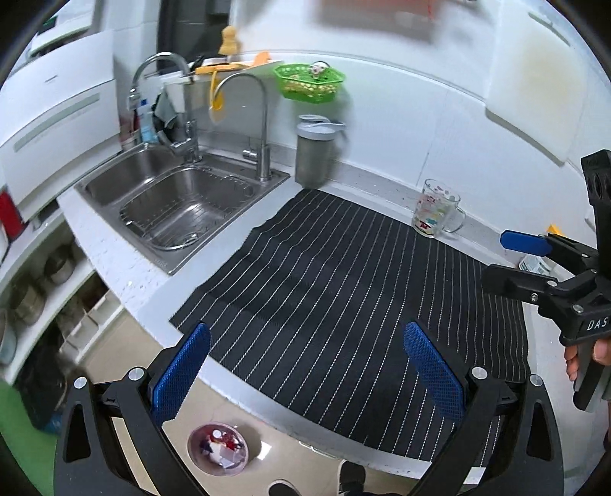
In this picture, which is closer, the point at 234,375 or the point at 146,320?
the point at 234,375

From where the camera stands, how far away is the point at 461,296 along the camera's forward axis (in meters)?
0.375

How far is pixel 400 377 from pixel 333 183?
48.5 centimetres

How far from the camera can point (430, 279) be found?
397 millimetres

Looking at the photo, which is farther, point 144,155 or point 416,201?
point 144,155

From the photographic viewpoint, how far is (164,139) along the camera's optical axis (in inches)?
20.84

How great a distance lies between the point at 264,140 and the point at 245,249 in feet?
0.937

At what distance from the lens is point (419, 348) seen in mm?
92

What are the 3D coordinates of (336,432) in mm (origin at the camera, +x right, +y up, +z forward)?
(33, -204, 217)

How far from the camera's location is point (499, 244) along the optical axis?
46.0cm

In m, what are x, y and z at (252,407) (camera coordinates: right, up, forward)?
(-0.065, -0.174, 0.229)

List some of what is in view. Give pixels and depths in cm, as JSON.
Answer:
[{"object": "trash bin", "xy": [217, 450], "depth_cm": 62.8}, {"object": "striped mat", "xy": [343, 274], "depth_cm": 37.8}]

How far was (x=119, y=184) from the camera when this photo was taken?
68.9cm

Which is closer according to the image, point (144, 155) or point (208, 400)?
point (144, 155)

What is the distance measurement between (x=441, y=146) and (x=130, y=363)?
1.544m

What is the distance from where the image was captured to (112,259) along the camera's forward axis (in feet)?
1.122

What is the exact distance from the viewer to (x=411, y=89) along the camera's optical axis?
36.7cm

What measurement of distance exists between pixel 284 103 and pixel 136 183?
718mm
